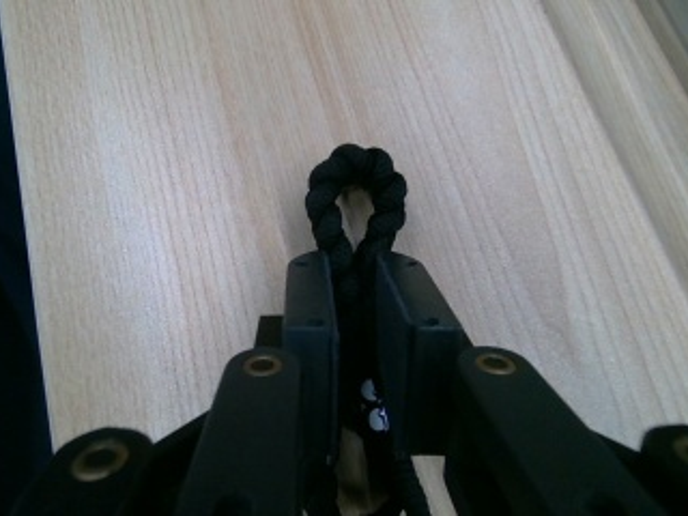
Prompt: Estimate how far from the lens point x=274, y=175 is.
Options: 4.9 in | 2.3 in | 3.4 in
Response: 4.9 in

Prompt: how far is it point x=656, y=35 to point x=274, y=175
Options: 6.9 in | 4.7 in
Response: 4.7 in

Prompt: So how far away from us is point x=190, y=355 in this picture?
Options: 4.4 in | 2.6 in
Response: 4.4 in

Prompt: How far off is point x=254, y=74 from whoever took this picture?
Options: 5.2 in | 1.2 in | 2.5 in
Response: 5.2 in

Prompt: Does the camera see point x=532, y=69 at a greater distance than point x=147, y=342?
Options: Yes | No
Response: Yes

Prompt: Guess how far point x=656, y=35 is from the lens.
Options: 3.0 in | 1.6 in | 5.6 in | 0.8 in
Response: 5.6 in

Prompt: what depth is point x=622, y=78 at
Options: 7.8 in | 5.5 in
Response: 5.5 in

